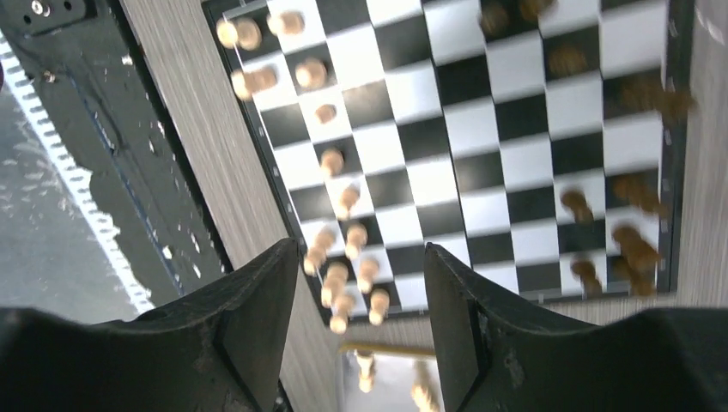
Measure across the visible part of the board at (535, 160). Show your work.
Actual span: about 28.7 cm
Endpoints: (262, 160), (683, 160)
Span in the image = 683 - 262 = 421 px
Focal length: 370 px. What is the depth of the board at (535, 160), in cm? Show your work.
Depth = focal length * actual span / span in the image = 370 * 28.7 / 421 = 25.2 cm
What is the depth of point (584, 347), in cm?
4.5
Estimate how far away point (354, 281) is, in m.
0.319
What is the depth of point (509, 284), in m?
0.293
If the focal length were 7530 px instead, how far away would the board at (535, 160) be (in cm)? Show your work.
Depth = focal length * actual span / span in the image = 7530 * 28.7 / 421 = 513.3 cm
